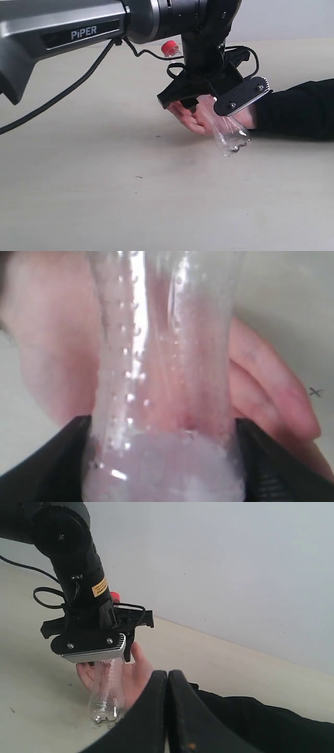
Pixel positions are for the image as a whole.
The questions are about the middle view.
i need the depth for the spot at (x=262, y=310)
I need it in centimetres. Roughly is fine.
Approximately 20cm.

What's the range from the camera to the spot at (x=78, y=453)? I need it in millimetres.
About 103mm from the camera.

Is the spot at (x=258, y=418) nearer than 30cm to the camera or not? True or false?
true

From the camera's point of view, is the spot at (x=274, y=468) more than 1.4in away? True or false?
true

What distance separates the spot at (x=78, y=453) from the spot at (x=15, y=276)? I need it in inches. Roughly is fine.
I get 4in.

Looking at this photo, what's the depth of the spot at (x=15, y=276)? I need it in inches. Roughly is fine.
Its depth is about 6in.

